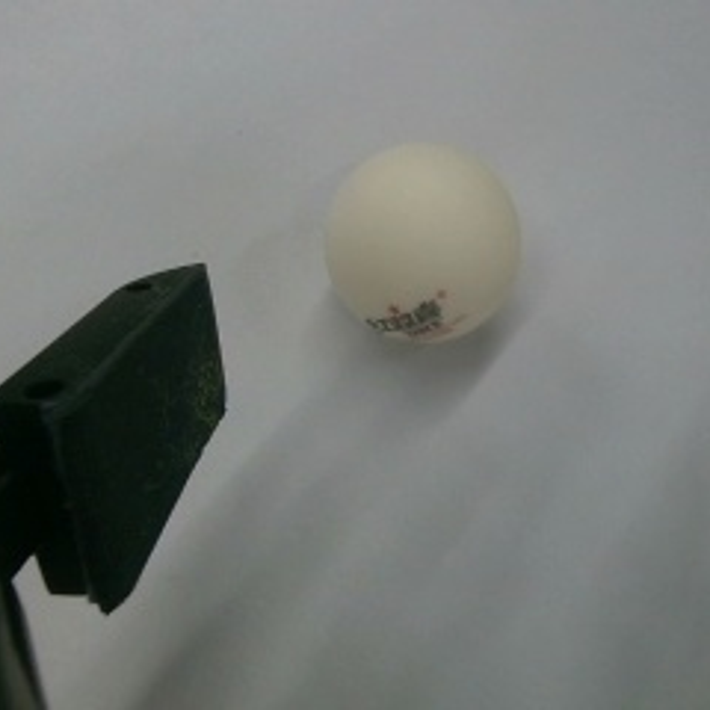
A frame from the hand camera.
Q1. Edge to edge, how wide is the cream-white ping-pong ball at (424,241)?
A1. ~36 millimetres

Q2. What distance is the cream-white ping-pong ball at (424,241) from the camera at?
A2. ~113 millimetres

